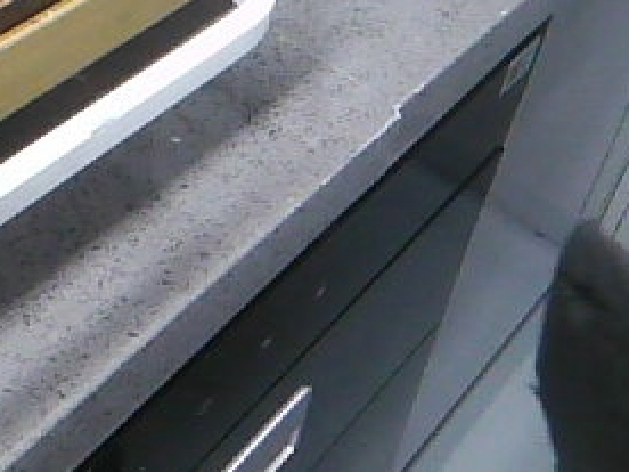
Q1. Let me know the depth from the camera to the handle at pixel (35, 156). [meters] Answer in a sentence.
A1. The distance between the lens and the handle at pixel (35, 156) is 0.255 m.

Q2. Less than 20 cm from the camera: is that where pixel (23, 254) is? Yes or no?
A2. no

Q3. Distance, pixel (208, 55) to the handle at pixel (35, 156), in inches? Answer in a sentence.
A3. As the crow flies, pixel (208, 55) to the handle at pixel (35, 156) is 2.2 in.

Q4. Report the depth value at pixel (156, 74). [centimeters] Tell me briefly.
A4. The depth of pixel (156, 74) is 27.7 cm.

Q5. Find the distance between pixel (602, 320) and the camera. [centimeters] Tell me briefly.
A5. From the lens, pixel (602, 320) is about 9.8 cm away.

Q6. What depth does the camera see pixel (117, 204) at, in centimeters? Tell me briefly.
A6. In camera coordinates, pixel (117, 204) has a depth of 43.6 cm.

